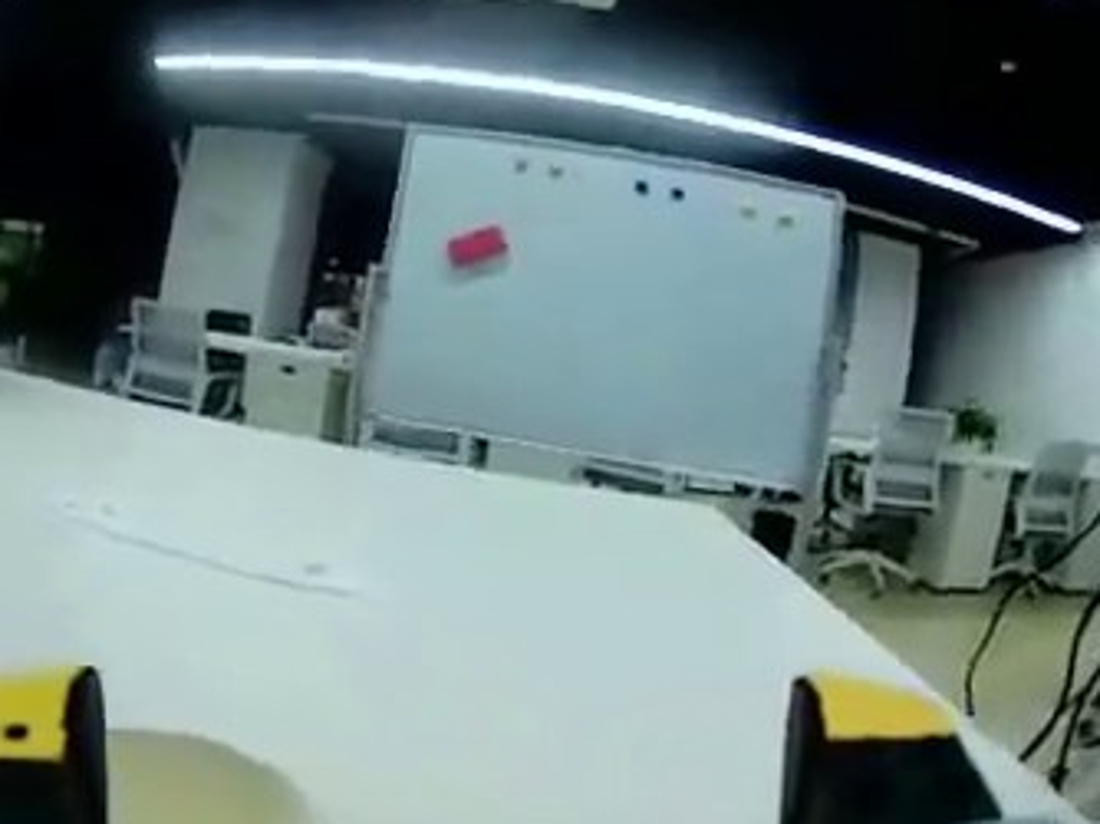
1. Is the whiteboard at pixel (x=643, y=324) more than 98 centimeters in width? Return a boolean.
false
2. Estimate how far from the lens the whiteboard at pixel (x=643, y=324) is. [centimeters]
About 129.9 centimeters from the camera.
